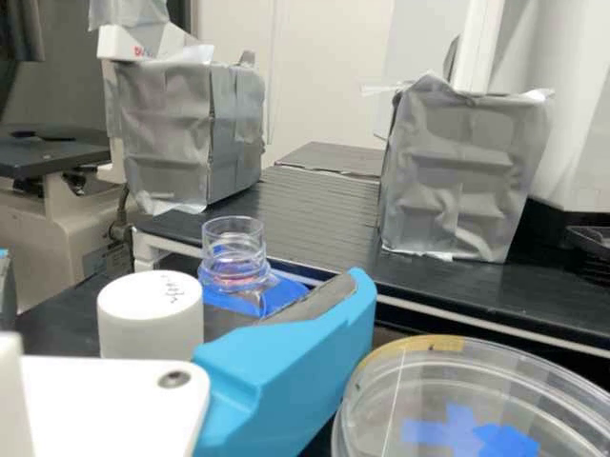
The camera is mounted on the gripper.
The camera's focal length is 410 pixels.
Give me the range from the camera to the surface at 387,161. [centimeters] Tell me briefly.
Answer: That's 30.7 cm.
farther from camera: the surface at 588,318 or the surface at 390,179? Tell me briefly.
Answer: The surface at 390,179 is more distant.
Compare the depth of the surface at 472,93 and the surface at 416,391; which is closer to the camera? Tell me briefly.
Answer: the surface at 416,391
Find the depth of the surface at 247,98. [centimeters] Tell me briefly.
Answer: It's about 37.6 cm away.
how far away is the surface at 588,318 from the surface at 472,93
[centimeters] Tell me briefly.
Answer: 14.6 cm or so.
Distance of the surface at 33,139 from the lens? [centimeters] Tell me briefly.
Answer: About 44.9 cm from the camera.
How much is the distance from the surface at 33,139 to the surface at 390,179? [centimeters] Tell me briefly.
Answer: Just about 39.0 cm.
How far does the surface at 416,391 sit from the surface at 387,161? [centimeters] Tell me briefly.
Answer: The distance is about 19.5 cm.
